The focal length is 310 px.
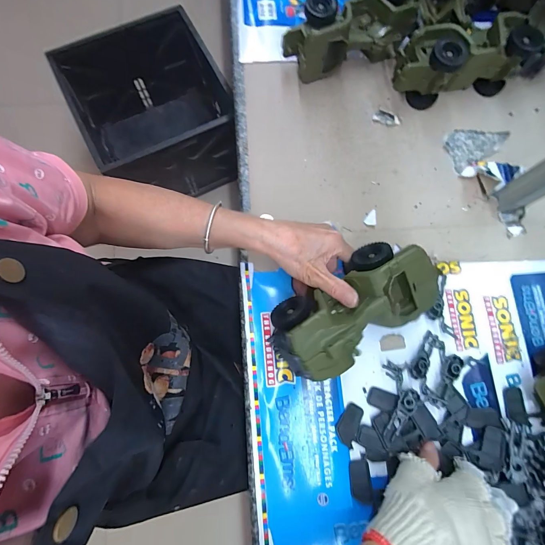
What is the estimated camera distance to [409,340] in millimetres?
394

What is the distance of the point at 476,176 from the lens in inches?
17.74

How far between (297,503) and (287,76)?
22.52 inches

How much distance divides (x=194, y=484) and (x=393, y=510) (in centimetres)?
29.0

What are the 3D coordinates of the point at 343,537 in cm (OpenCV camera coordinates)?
(7.8, 29.3, 33.9)

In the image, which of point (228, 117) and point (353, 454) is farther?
point (228, 117)

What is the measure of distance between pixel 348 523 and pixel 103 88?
137.5 centimetres

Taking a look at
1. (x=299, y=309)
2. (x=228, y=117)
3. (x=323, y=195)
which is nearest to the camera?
(x=299, y=309)

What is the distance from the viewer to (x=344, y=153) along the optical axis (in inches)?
17.95

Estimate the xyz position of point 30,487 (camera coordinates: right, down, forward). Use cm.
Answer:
(-14.2, 12.6, 17.9)

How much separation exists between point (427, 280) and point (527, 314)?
194 mm

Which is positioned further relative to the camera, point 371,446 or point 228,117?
point 228,117

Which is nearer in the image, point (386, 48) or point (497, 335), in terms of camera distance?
point (497, 335)

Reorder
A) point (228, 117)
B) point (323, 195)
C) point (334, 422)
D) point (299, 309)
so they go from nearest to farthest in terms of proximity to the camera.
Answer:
point (299, 309) < point (334, 422) < point (323, 195) < point (228, 117)

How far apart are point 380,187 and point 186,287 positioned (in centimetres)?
33.2

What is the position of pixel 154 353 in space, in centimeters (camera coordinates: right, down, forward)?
(-13.0, 8.9, 34.1)

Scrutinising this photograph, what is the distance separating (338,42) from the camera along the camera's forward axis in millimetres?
421

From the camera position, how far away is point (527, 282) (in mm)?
420

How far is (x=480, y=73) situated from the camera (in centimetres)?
46.4

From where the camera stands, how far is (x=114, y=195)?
1.041ft

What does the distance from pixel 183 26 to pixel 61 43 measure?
13.45 inches

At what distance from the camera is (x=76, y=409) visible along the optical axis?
0.22 metres

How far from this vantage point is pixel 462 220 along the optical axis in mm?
439
